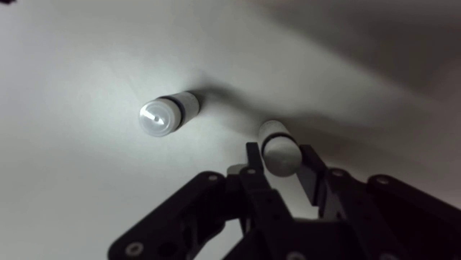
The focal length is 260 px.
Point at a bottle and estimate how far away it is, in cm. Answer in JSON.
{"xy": [168, 111], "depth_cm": 15.3}
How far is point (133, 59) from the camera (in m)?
0.222
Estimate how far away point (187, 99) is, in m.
0.192
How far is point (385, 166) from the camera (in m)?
0.227
